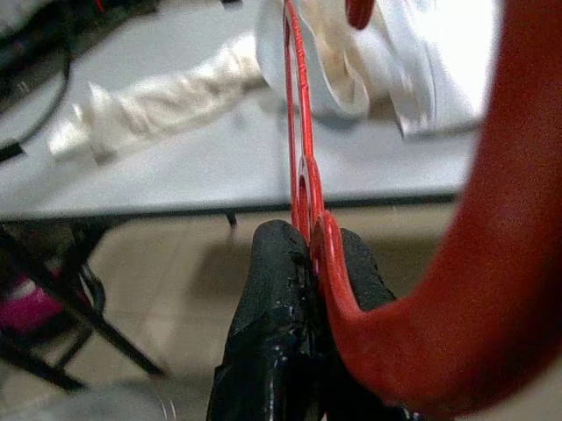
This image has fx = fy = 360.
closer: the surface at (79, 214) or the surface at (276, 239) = The surface at (276, 239)
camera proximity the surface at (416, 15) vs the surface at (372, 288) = The surface at (372, 288)
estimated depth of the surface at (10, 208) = 35.0 centimetres
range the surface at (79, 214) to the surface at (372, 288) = 31.8 centimetres
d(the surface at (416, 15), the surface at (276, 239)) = 21.7 centimetres
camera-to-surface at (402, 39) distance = 23.2 centimetres
